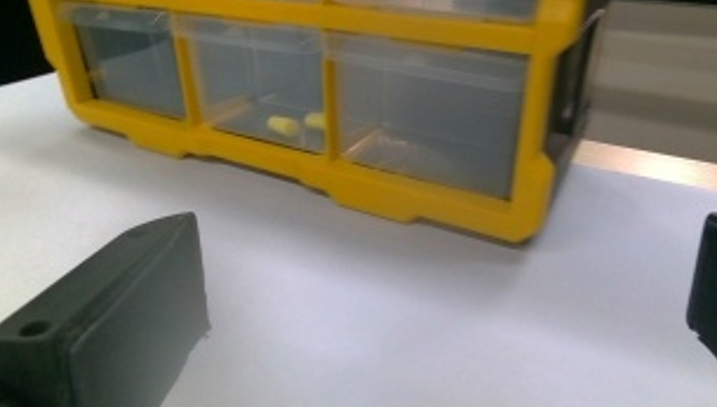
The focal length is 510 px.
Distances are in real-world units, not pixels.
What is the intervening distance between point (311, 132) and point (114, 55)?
0.186 metres

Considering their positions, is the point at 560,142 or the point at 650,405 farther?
the point at 560,142

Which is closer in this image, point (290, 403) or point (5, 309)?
point (290, 403)

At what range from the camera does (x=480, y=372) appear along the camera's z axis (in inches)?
8.14

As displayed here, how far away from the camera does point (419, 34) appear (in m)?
0.253

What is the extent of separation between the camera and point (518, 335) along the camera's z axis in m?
0.224

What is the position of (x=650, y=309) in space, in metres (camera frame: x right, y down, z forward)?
(0.139, 0.051, 0.233)

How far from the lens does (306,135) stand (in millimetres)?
332

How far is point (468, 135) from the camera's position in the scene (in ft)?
0.893

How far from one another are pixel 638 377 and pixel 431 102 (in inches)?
6.51

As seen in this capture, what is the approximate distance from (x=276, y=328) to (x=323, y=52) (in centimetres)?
15.2

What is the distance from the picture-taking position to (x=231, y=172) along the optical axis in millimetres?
369

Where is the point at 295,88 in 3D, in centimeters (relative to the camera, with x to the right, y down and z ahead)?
(-3.9, -7.2, 32.2)

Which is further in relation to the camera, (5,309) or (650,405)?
(5,309)

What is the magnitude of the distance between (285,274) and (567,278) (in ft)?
0.478

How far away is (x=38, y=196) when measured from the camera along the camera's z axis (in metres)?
0.347

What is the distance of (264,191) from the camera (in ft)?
1.126

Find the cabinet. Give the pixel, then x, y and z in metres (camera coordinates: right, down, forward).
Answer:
(313, 45), at (-0.025, -0.089, 0.290)
